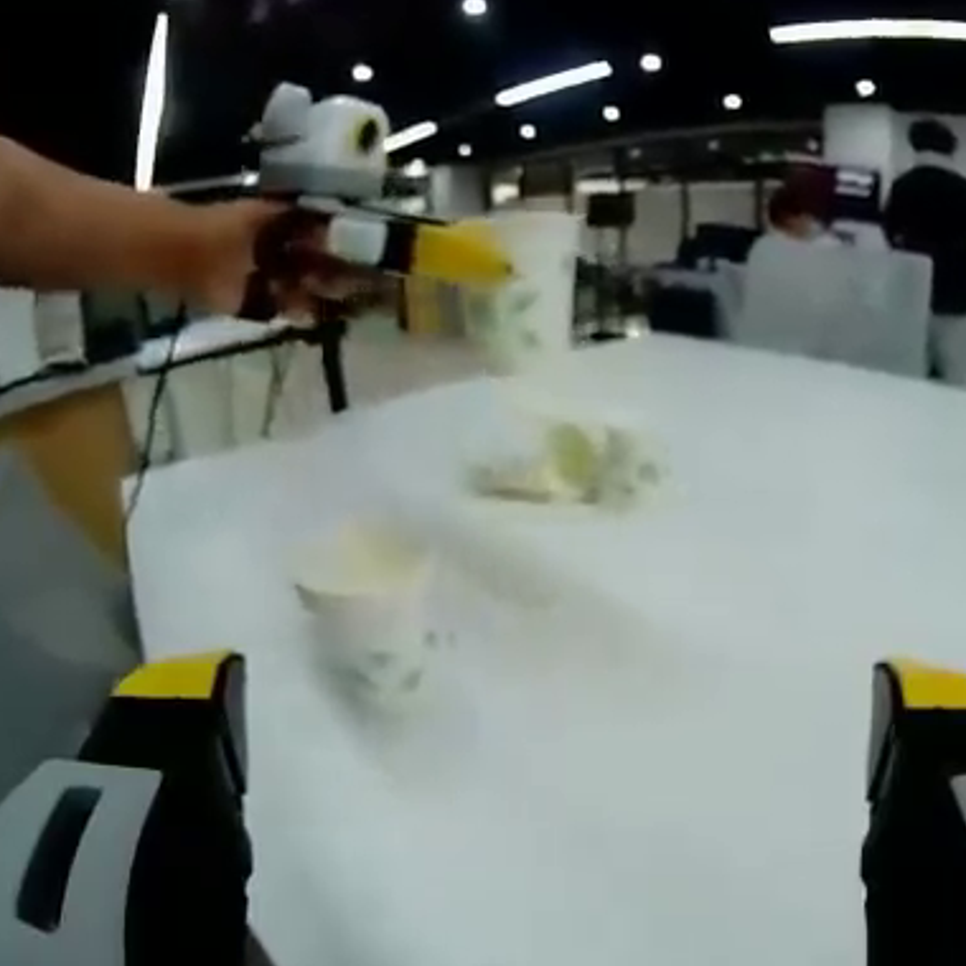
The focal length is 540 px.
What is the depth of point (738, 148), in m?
4.775
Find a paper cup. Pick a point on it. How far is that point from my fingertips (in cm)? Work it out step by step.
Where the fingertips would meet: at (596, 646), depth ≈ 12.8 cm
Paper cup: at (517, 319), depth ≈ 27.4 cm
Ahead = object depth - fingertip depth = 27.4 - 12.8 = 14.6 cm
Right of the fingertips ≈ -2.9 cm
Down from the fingertips ≈ -11.1 cm
Total distance = sqrt(ahead^2 + right^2 + down^2) = sqrt(14.6^2 + (-2.9)^2 + (-11.1)^2) = 18.6 cm
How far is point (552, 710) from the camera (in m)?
0.264
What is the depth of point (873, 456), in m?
0.571
